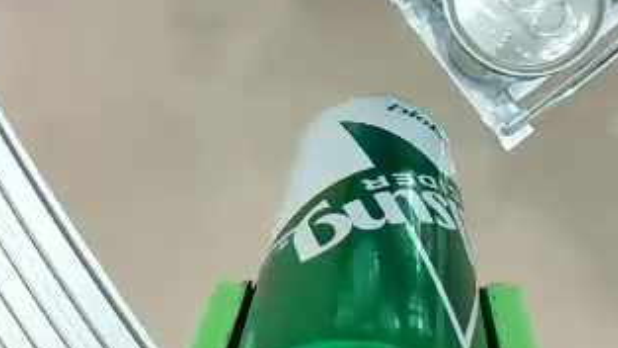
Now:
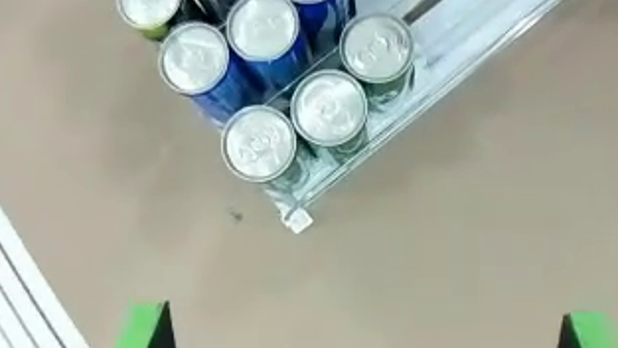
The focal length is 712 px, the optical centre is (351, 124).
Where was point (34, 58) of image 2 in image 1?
out of view
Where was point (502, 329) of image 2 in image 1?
out of view
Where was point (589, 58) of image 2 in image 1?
out of view
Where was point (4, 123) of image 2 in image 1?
out of view
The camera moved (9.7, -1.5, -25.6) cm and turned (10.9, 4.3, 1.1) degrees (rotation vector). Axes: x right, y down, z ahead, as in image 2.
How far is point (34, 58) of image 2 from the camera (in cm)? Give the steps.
Match in image 1: out of view, so can't triangulate
Depth ≈ 64.9 cm
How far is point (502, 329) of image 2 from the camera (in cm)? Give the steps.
Match in image 1: out of view, so can't triangulate
Depth ≈ 58.4 cm
